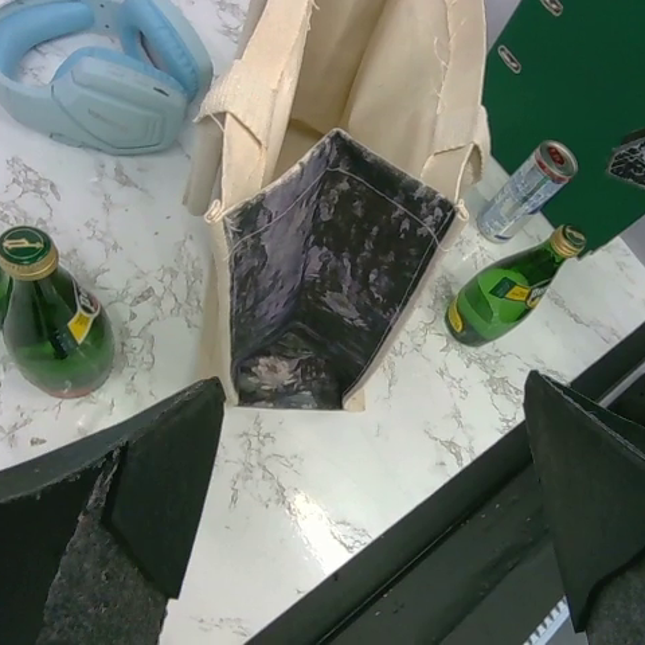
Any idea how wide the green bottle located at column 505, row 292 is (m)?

Approximately 0.06 m

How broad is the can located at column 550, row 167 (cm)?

Approximately 5 cm

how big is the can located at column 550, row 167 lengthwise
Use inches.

Approximately 6 in

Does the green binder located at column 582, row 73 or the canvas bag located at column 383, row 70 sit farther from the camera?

The green binder

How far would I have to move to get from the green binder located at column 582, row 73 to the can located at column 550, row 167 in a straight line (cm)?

Approximately 13 cm

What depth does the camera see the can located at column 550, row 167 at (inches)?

Approximately 22 in

